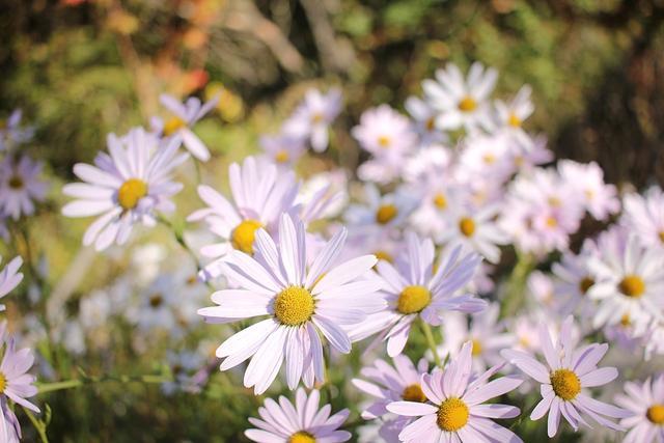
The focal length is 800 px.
Question: Distance of the spot at pixel (406,289) from the lens, in millimetres? Answer in a sentence.
Answer: From the lens, the spot at pixel (406,289) is about 279 mm away.

Question: What's the distance from my viewpoint to the green stem at pixel (430,340), in millimetres? Answer in a sentence.
Answer: The scene depth at the green stem at pixel (430,340) is 264 mm.

Question: Is the yellow pollen disc at pixel (294,306) less than 600 mm away from where the picture was taken?
Answer: Yes.

Question: How far off is the spot at pixel (406,289) from the yellow pollen disc at pixel (294,306), in millimetres? Answer in a sentence.
Answer: The actual distance between the yellow pollen disc at pixel (294,306) and the spot at pixel (406,289) is close to 44 mm.

